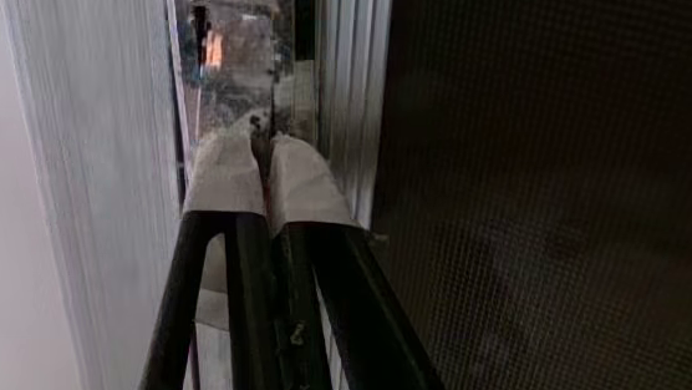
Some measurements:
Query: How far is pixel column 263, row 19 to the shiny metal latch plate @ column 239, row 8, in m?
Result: Approximately 0.004 meters
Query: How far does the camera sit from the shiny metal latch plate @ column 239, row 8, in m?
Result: Approximately 0.122 meters
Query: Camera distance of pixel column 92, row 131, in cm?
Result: Approximately 15.6 centimeters
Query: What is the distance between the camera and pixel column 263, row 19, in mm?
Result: Approximately 122 millimeters
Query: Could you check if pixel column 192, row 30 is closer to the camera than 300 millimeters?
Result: Yes
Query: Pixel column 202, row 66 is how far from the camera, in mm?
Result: Approximately 130 millimeters
